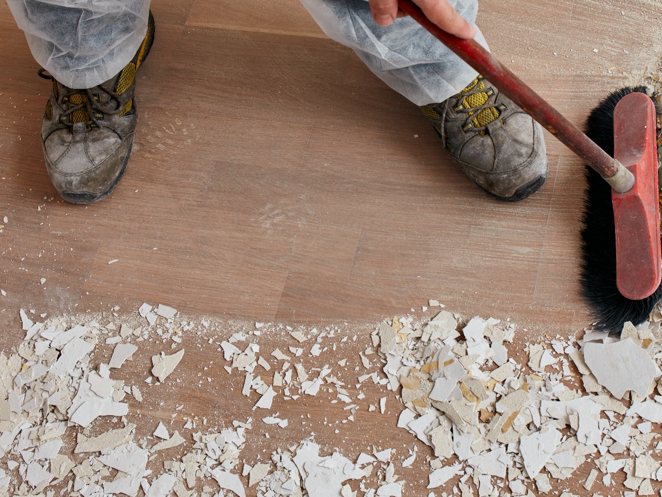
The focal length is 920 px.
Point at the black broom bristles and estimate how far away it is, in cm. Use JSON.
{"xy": [605, 234], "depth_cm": 124.8}
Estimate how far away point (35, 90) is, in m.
1.443
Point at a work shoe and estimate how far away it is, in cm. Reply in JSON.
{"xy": [91, 131], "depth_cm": 133.5}
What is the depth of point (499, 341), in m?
1.202
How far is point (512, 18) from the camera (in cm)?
145.4
